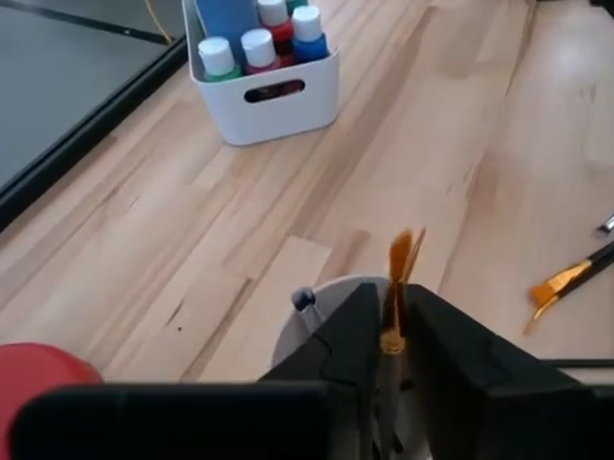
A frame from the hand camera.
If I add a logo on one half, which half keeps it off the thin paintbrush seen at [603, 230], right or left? left
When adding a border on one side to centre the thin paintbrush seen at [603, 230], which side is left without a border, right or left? left
